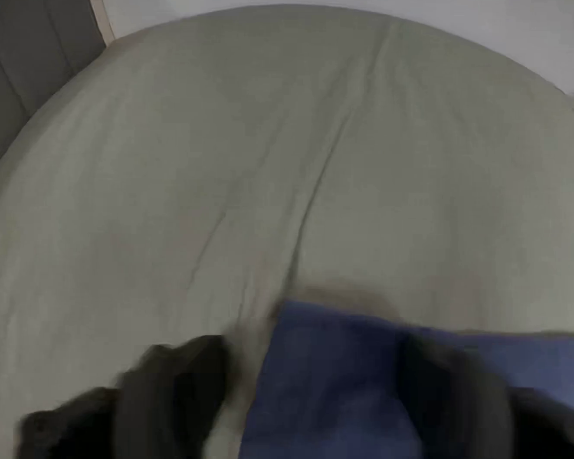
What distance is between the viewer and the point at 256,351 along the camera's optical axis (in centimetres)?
9.6

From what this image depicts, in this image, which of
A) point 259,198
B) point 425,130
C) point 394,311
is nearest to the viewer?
point 394,311

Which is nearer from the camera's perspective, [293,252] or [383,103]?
[293,252]

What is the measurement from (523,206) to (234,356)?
0.680ft

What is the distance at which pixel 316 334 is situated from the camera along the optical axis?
9.8 cm

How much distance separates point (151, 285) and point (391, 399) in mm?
126

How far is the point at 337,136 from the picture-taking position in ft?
0.51

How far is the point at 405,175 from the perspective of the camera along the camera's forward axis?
0.14 meters

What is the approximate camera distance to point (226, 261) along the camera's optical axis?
11.6cm

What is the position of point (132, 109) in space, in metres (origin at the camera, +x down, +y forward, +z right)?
(-0.117, 0.196, -0.154)

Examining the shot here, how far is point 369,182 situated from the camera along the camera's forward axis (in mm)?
134

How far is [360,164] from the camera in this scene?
0.462 feet

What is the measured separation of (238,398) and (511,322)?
14.4 centimetres

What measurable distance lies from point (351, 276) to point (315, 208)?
0.04 m

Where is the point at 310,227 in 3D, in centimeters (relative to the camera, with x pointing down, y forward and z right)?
(-0.1, 12.2, 1.2)

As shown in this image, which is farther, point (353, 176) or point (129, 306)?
point (353, 176)

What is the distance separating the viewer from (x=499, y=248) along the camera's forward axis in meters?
0.11

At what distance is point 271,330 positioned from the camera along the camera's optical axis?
0.10 m

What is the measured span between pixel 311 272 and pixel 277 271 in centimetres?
1.6

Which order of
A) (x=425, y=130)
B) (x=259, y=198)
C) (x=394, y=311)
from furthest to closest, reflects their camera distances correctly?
(x=425, y=130) → (x=259, y=198) → (x=394, y=311)

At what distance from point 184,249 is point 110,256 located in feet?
0.17

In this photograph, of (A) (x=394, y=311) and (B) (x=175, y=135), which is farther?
(B) (x=175, y=135)

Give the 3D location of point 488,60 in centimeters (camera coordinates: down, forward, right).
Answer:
(-32.2, 27.9, 36.1)
